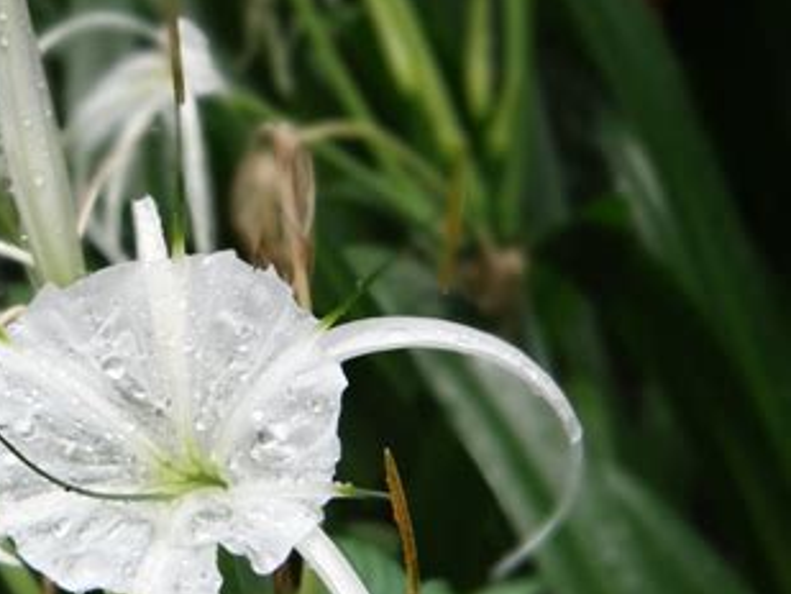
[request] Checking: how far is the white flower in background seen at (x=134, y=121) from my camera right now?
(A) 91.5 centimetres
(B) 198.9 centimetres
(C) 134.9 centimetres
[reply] (A)
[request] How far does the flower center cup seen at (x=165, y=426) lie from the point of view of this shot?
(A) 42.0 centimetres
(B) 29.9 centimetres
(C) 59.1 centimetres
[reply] (C)
